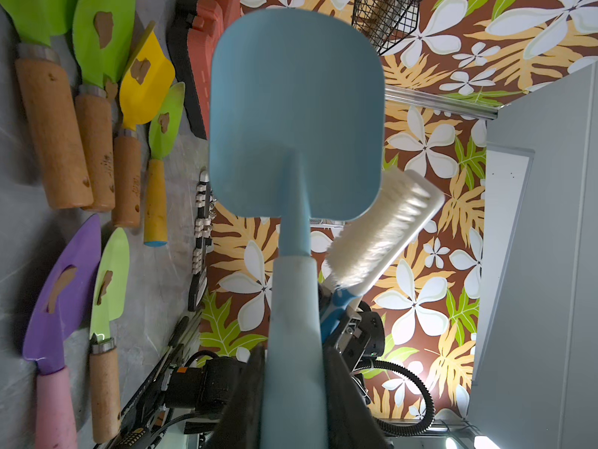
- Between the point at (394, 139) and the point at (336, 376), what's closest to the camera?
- the point at (336, 376)
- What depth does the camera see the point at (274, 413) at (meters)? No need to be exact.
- 0.07 meters
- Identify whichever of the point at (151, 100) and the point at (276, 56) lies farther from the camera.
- the point at (151, 100)
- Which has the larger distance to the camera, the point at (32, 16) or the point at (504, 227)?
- the point at (504, 227)
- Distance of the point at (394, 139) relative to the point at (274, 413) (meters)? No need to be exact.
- 0.93 meters
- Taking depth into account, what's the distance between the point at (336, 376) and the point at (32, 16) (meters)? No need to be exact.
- 0.23 meters
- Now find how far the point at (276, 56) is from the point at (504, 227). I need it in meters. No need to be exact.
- 1.31 meters
